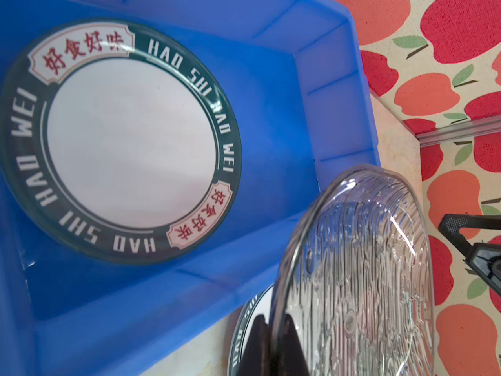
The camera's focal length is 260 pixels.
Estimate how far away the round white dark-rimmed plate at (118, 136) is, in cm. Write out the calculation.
Real span ≈ 17.2 cm
Edge pixels: (87, 254), (150, 28)
Span in pixels = √((150 - 87)² + (254 - 28)²) = 235 px
Depth = focal length · real span / span in pixels = 260 · 17.2 / 235 = 19.0 cm
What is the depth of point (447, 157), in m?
0.80
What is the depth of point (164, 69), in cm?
23.7
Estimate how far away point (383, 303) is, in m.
0.14
